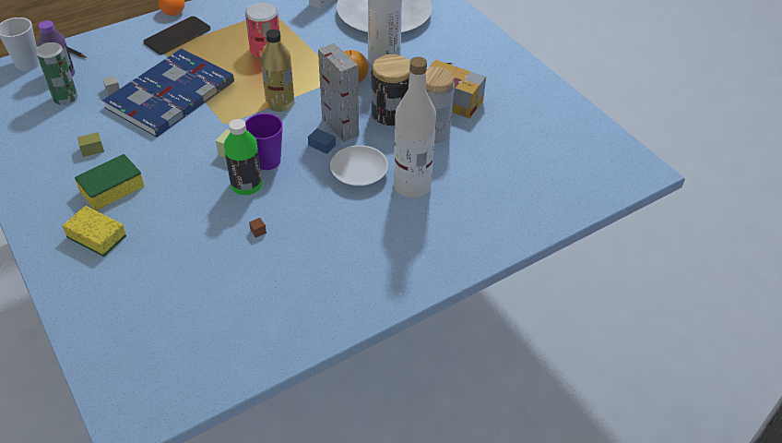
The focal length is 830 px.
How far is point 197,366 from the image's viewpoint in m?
1.374

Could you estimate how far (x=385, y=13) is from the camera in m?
1.822

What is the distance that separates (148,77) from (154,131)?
18.0cm

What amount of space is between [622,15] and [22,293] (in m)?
2.435

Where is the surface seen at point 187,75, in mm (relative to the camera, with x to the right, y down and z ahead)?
(-458, -329, 1869)

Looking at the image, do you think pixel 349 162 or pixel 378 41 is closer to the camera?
pixel 349 162

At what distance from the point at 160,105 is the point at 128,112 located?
2.70 inches

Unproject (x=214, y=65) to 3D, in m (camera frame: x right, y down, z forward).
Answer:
(-0.403, -0.357, 1.896)

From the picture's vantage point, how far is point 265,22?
187.3 centimetres

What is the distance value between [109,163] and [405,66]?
24.70 inches

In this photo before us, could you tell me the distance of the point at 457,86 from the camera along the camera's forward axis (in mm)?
1782

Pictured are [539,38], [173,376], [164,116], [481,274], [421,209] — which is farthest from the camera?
[539,38]

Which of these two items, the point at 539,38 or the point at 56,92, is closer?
the point at 56,92

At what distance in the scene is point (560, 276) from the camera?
2.411 m

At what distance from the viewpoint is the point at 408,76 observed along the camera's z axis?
5.623 feet

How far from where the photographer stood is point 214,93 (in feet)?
6.071

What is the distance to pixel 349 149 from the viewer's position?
1711 mm

